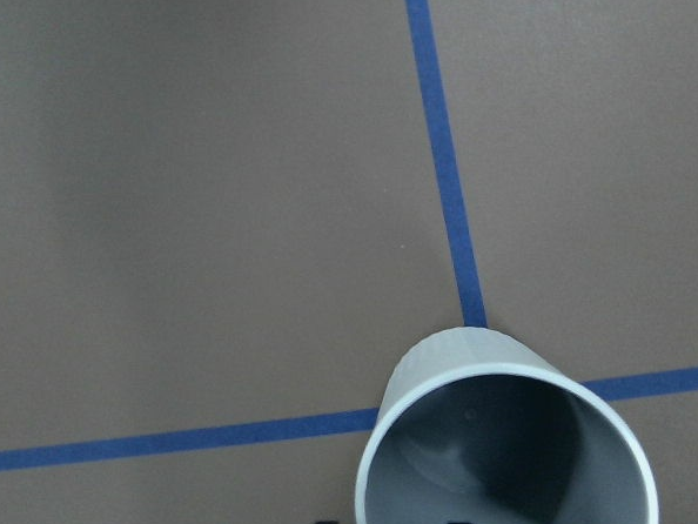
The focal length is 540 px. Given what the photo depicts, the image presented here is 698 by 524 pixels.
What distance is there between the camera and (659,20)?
0.800 feet

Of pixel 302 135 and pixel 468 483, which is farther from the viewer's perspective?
pixel 302 135

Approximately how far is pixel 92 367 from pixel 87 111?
134 millimetres

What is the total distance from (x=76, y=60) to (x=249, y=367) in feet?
0.602

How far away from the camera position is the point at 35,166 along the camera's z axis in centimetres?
28.8

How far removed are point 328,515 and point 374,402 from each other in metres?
0.062

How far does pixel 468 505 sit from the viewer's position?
234mm

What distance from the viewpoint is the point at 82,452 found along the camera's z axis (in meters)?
0.289

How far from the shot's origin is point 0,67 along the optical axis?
290 millimetres

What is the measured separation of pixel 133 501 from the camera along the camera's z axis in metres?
0.285

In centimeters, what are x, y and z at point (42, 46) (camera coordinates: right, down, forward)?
(-16.2, -11.4, 28.5)

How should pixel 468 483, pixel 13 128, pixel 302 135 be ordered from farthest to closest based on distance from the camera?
pixel 13 128 → pixel 302 135 → pixel 468 483

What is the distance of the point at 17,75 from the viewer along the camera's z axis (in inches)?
11.34

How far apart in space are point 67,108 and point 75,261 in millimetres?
80

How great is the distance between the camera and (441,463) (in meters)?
0.247

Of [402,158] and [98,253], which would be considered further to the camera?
[98,253]

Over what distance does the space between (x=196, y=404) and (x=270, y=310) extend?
6.2 centimetres

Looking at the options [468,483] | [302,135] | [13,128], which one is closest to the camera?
[468,483]

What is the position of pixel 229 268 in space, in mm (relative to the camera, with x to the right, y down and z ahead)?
(-60, 3, 273)

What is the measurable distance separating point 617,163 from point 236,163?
0.591ft

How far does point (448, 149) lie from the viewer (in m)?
0.256

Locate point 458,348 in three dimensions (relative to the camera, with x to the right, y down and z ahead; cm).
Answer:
(4.3, 3.4, 21.3)

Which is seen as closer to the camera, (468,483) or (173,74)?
(468,483)
